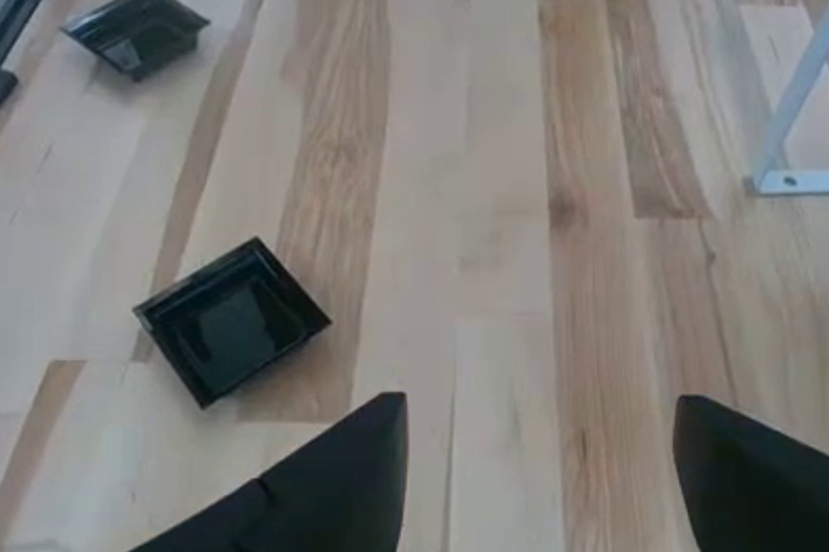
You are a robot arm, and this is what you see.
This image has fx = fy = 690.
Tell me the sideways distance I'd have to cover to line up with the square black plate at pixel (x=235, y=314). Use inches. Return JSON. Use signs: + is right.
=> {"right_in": -4.7}
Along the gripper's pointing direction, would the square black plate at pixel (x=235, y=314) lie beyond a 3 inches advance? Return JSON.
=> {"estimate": true}
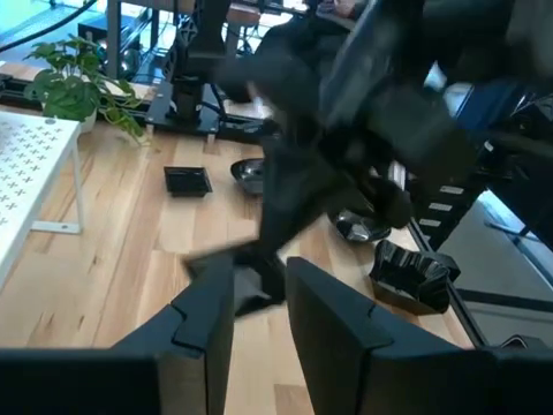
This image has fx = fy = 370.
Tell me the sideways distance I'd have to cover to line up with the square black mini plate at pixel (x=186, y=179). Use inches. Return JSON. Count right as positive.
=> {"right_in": -2.8}
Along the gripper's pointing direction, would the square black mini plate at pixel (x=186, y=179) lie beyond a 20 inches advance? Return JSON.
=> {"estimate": false}
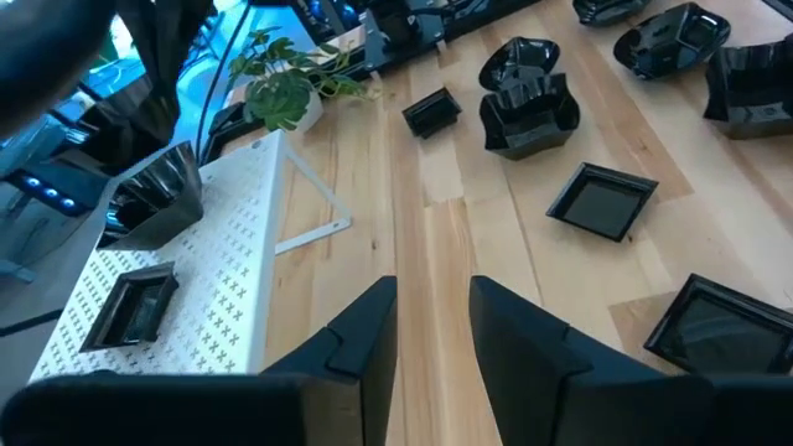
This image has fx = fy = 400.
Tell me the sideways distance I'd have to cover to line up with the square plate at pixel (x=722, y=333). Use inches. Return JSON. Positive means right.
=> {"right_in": 7.5}
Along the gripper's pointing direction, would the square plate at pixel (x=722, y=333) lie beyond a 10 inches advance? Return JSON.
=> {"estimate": false}
